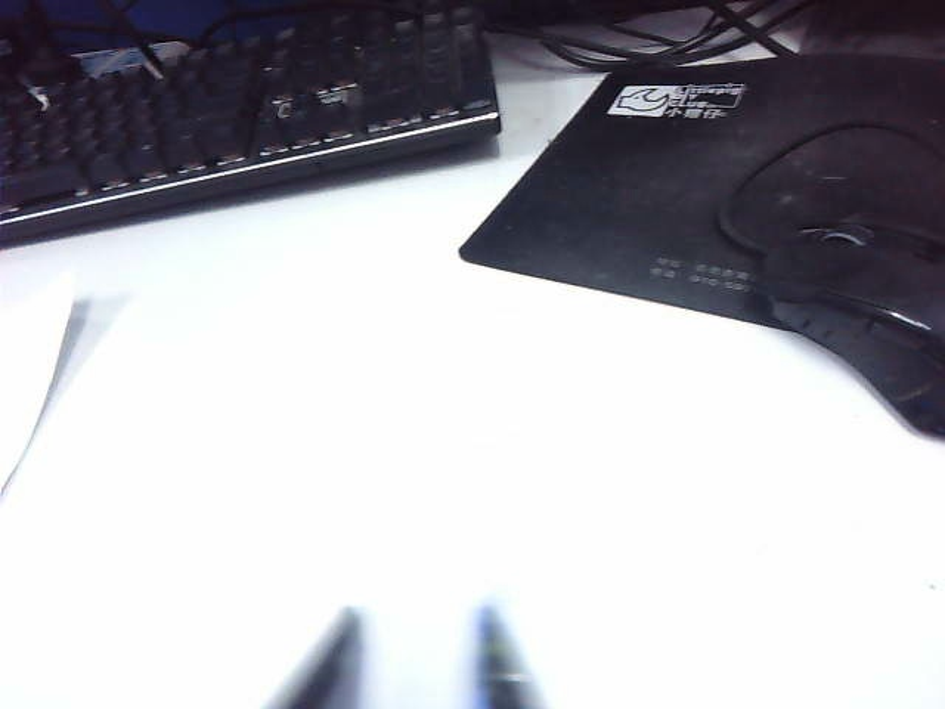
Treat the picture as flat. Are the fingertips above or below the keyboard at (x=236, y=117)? below
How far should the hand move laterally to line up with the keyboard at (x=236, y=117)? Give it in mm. 145 mm left
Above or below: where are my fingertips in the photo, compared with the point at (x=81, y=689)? above
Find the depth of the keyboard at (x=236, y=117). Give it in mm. roughly 405 mm
